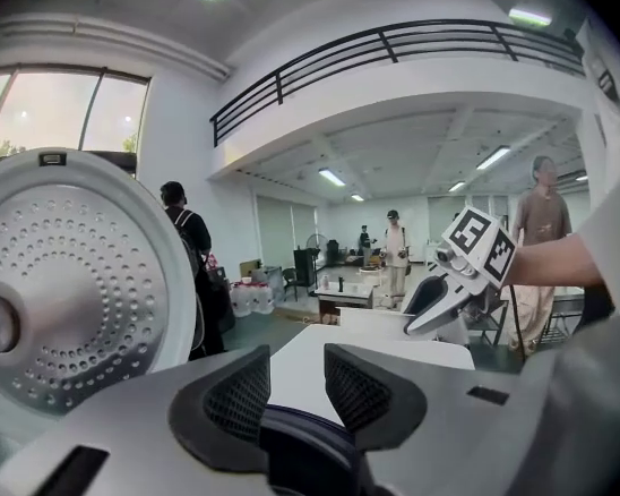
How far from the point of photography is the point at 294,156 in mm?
2963

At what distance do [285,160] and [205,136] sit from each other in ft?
5.269

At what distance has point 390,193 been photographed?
5531 mm

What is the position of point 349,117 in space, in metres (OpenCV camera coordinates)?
(0.445, -1.431, 1.634)

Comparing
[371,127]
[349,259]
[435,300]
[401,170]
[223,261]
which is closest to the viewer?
[435,300]

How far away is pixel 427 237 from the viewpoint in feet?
17.171

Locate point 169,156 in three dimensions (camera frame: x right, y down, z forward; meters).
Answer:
(-2.192, -1.510, 2.055)

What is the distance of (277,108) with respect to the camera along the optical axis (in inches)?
72.17

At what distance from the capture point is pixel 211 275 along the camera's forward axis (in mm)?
1821

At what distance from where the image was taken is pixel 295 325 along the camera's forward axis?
2.219 m

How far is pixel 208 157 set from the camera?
100.37 inches

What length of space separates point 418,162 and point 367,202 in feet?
7.440

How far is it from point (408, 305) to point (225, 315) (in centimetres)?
225.4

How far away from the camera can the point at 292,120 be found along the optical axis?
1784 mm

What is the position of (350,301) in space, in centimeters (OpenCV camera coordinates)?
(44.7, 58.7, 180.8)

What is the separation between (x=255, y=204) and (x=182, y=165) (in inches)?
66.83

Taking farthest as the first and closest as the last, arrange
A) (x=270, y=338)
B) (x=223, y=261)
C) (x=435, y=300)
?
(x=223, y=261) > (x=270, y=338) > (x=435, y=300)

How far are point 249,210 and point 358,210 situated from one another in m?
3.576

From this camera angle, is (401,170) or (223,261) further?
(401,170)

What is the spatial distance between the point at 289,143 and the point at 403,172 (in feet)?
10.724

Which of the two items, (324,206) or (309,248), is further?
(324,206)

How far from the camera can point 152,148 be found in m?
1.808

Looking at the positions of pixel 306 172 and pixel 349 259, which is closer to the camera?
pixel 306 172
